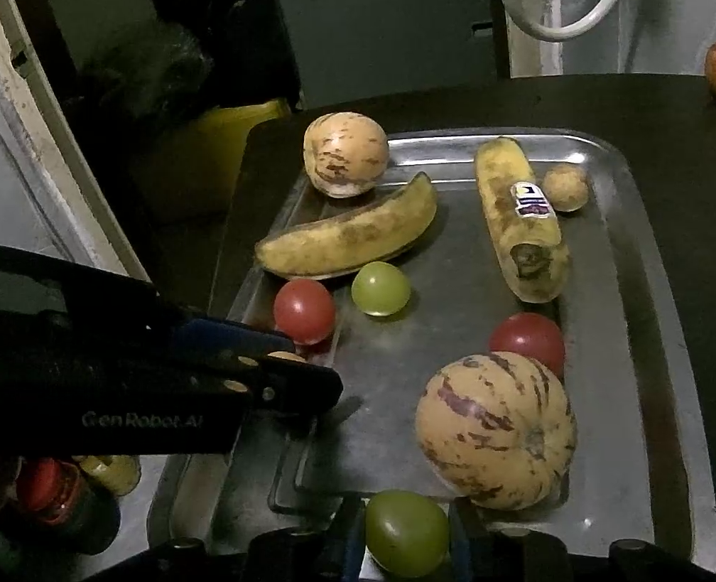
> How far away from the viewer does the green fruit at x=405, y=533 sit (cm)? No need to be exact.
13 centimeters
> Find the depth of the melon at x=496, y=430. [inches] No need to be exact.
6 inches
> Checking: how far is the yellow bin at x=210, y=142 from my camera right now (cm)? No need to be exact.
160 centimeters
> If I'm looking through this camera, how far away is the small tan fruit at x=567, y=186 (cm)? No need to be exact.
27 centimeters
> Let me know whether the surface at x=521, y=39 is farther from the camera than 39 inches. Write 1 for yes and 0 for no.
0
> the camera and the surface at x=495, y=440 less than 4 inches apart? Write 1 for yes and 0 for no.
0
